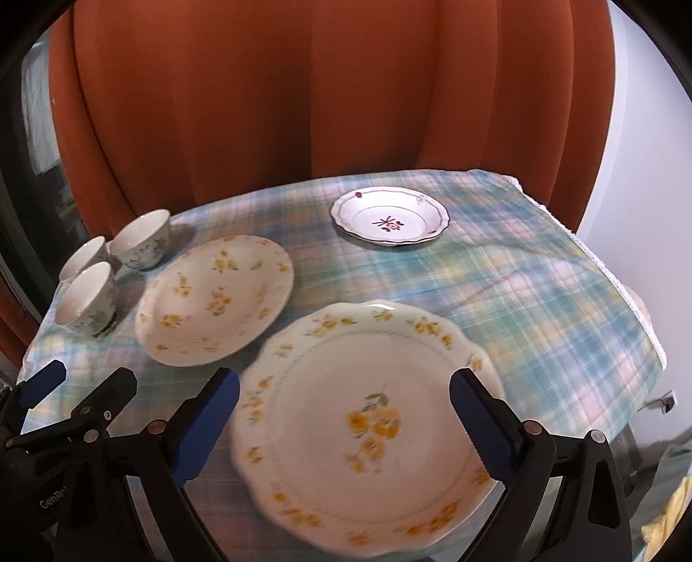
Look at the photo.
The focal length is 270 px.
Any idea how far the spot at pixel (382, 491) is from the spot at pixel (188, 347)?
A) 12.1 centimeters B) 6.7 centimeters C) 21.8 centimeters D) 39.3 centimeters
C) 21.8 centimeters
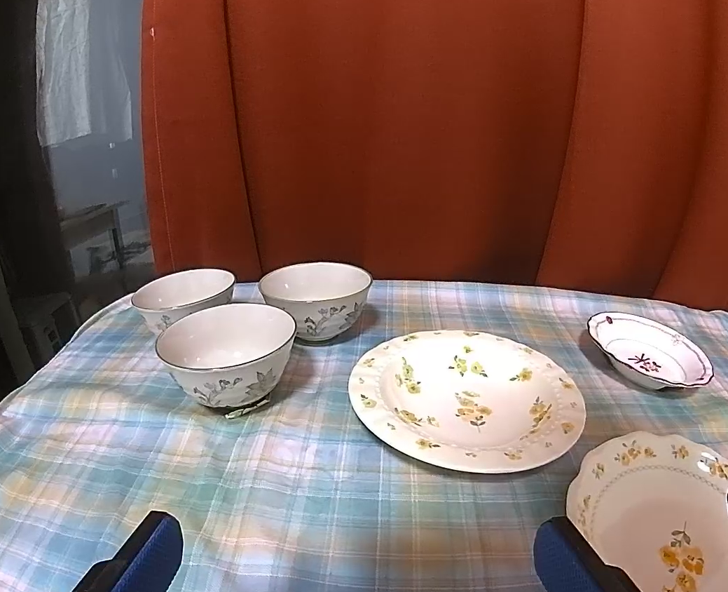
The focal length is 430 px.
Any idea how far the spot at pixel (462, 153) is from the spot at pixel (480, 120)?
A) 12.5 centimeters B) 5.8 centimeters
B) 5.8 centimeters
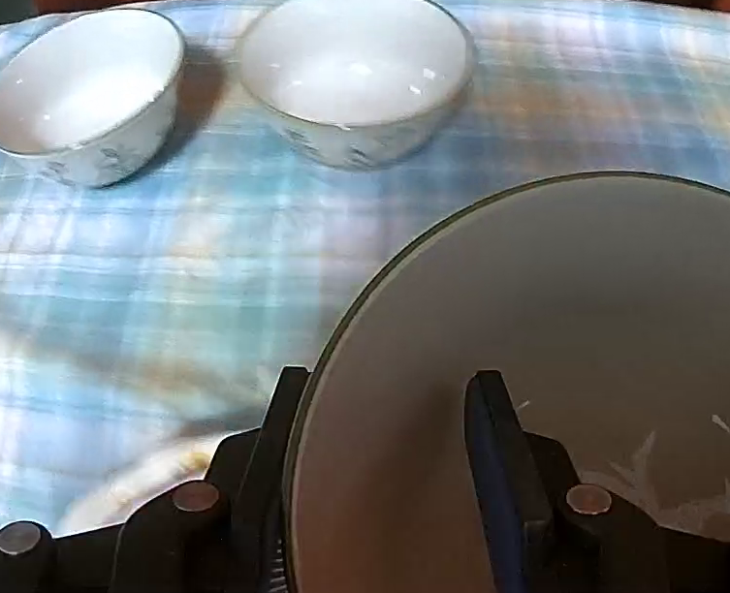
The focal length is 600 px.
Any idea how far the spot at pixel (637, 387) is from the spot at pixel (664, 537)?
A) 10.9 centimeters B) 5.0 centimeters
B) 5.0 centimeters
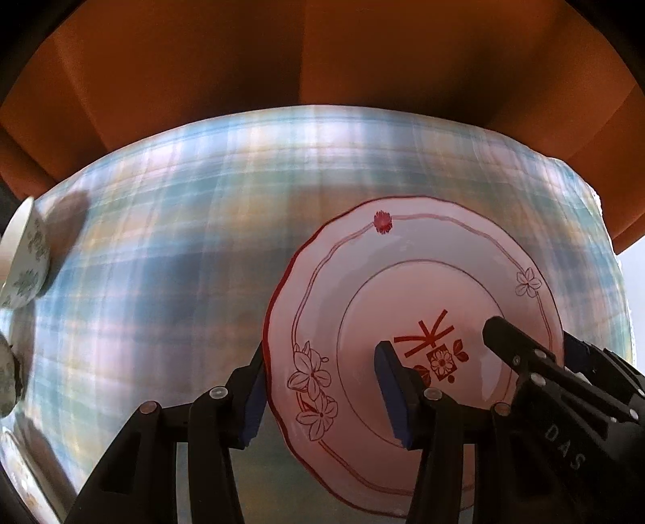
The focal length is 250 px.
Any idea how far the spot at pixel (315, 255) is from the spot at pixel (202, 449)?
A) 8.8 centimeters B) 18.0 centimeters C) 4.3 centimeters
A) 8.8 centimeters
